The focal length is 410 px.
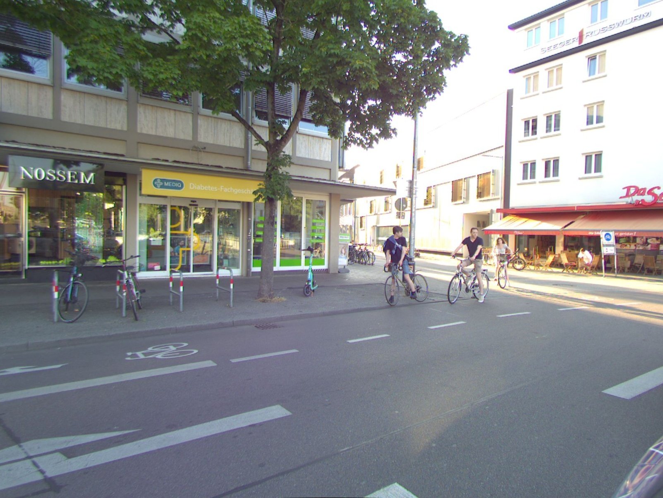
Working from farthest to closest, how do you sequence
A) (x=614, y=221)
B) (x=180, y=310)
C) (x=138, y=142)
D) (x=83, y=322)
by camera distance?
(x=614, y=221), (x=138, y=142), (x=180, y=310), (x=83, y=322)

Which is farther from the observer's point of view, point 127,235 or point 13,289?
point 127,235

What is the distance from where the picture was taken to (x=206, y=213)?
1664cm

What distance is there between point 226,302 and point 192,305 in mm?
753

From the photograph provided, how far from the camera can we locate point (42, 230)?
38.3 ft

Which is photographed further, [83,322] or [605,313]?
[605,313]

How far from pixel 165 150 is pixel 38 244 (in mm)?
4333

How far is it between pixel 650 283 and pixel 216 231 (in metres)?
15.8

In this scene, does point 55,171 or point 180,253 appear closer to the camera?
point 55,171

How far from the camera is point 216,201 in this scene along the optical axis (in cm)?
1341

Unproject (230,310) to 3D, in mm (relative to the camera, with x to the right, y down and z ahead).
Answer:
(-2050, 1182, 8315)

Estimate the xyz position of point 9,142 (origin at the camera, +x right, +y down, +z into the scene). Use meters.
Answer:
(-6.86, -2.19, 8.76)

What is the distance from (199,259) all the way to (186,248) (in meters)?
0.76

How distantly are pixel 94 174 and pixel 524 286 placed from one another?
504 inches

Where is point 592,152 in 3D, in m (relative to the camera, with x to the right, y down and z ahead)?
(15.70, -5.59, 24.66)

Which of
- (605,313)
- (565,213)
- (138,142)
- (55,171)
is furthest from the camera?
(565,213)

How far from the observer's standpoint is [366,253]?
2236cm

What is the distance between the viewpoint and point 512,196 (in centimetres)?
2844

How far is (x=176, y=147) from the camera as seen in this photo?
12.7 metres

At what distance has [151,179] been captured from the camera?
10690 millimetres

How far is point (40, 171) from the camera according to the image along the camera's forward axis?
9.39 m

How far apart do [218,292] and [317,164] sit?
22.8ft

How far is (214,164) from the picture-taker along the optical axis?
11396 millimetres
